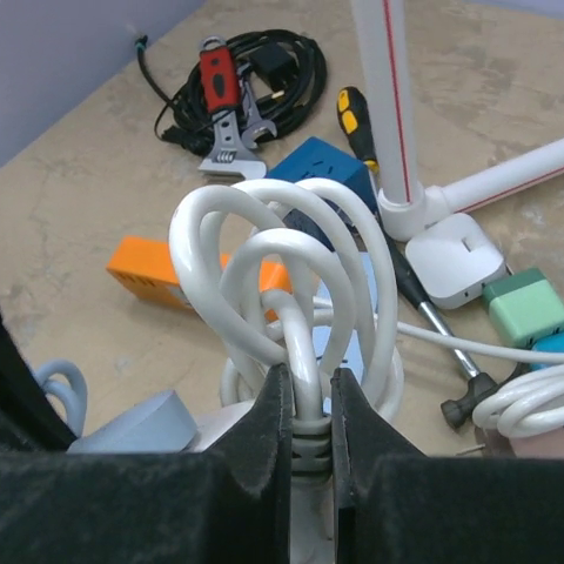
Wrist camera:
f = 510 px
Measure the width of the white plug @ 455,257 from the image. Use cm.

5.5 centimetres

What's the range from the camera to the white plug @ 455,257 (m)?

0.355 metres

